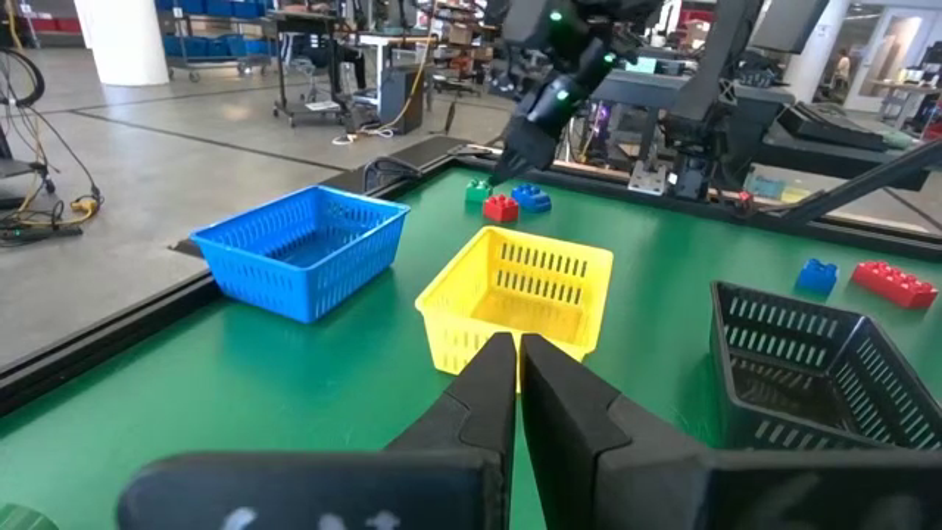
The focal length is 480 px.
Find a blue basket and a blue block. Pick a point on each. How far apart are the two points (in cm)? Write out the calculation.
Blue basket: pixel (296, 252), depth: about 49.4 cm
Blue block: pixel (810, 274), depth: about 52.5 cm
Gap across the image: about 55.9 cm
Depth gap = 52.5 - 49.4 = 3.1 cm
Distance = sqrt(gap across the image^2 + depth gap^2) = sqrt(55.9^2 + 3.1^2) = 56.0 cm
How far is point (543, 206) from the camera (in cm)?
64.3
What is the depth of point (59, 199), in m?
2.15
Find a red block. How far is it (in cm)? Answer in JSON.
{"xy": [898, 286], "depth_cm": 50.2}
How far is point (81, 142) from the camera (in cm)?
273.9
